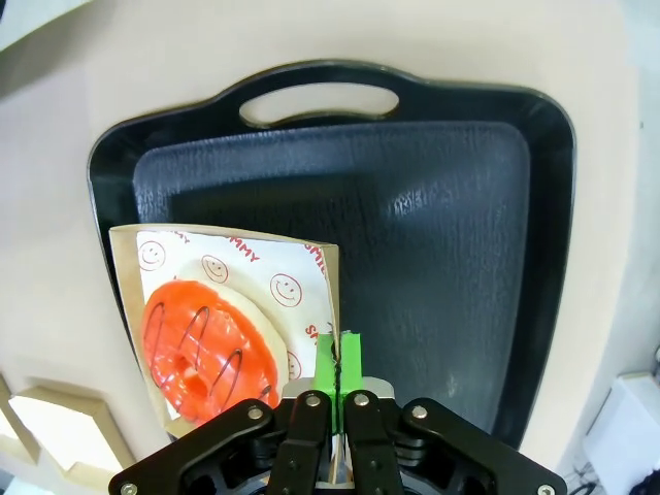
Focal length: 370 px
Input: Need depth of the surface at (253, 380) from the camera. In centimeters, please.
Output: roughly 16.0 centimeters
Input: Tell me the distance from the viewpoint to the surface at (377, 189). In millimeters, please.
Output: roughly 212 millimeters
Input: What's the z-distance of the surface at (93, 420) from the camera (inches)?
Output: roughly 10.7 inches
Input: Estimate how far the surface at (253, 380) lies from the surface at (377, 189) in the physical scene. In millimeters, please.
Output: roughly 124 millimeters
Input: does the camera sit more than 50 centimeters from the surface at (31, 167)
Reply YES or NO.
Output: NO
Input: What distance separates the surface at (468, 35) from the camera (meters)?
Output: roughly 0.181 meters
